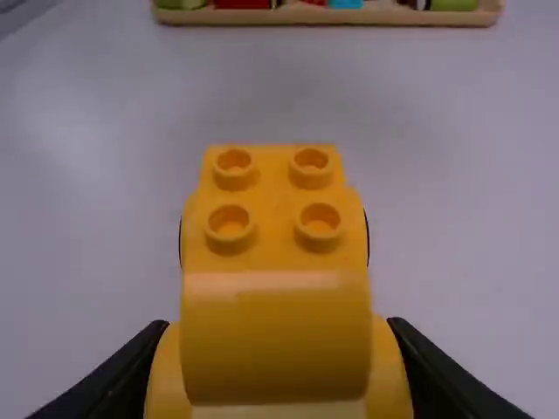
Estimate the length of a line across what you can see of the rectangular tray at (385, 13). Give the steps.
Real size ≈ 36.3 cm
Opposite edges: (153, 13), (500, 13)
Size in the image = 500 − 153 = 347 px
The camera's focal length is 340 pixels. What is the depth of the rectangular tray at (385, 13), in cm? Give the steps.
Distance from the camera = focal length × real size ÷ size in the image = 340 × 36.3 ÷ 347 = 35.6 cm
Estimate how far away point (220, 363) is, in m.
0.066
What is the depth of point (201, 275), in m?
0.069
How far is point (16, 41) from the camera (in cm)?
32.1
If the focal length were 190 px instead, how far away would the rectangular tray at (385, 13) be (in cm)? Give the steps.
Distance from the camera = focal length × real size ÷ size in the image = 190 × 36.3 ÷ 347 = 19.9 cm
